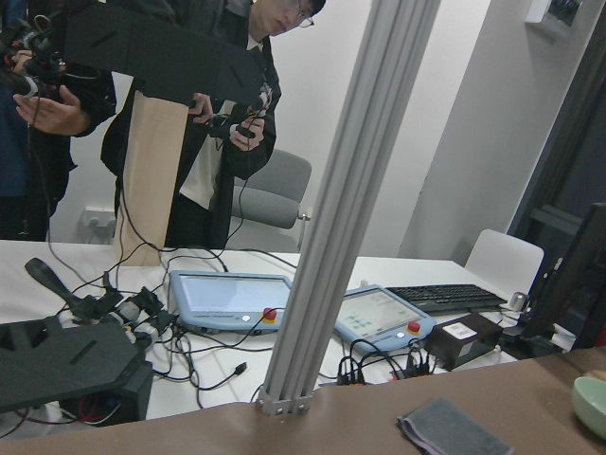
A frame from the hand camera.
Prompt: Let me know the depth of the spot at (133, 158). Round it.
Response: Roughly 98 cm from the viewpoint.

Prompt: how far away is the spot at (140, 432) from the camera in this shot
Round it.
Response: Around 50 cm.

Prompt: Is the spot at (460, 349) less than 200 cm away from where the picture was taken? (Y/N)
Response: Y

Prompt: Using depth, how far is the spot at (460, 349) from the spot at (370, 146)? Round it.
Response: It's about 71 cm.

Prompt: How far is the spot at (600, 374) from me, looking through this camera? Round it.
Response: 102 cm from the camera.

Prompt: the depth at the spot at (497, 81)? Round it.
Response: It's 237 cm away.

